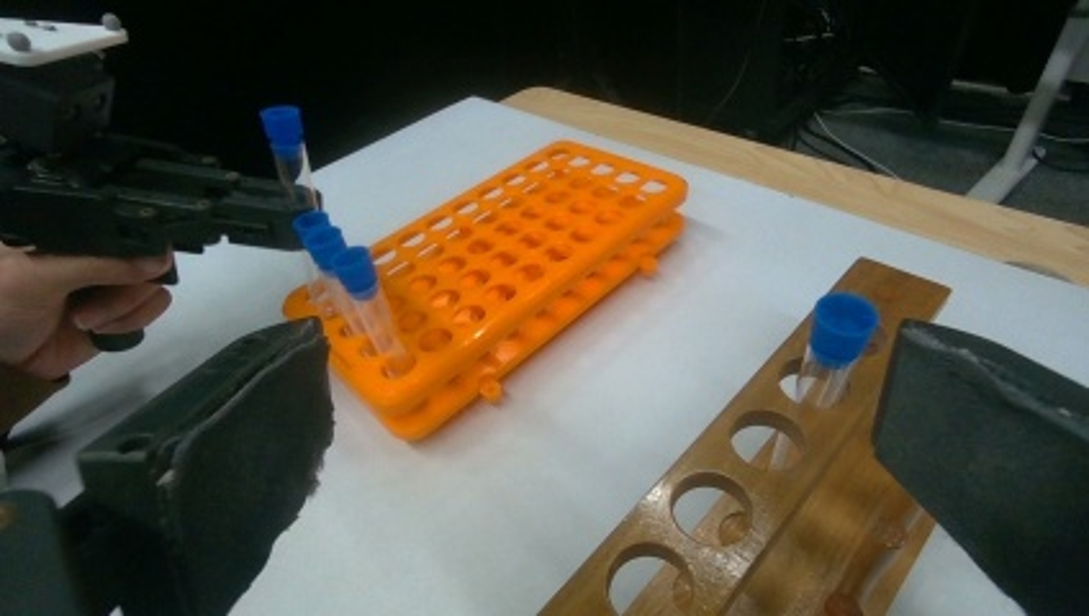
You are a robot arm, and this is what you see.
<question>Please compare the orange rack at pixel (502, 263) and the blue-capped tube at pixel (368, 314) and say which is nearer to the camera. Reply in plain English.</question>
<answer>Of the orange rack at pixel (502, 263) and the blue-capped tube at pixel (368, 314), nearest the camera position is the blue-capped tube.</answer>
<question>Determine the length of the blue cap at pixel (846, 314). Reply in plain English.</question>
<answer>The longest visible dimension of the blue cap at pixel (846, 314) is 0.021 m.</answer>
